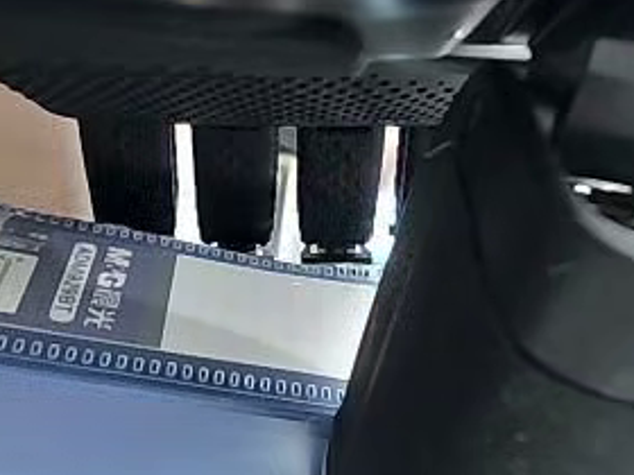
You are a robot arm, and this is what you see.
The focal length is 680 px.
Tell me the distance between pixel [243, 286] and pixel [71, 360]. Measure in millimetres.
30
For this image, determine the depth of pixel [256, 421]. Measure in millimetres.
101
how far away is pixel [506, 163] from the camera in this shot
Measure in millimetres.
58
Say the depth of pixel [82, 358]. Measure in millimetres.
103
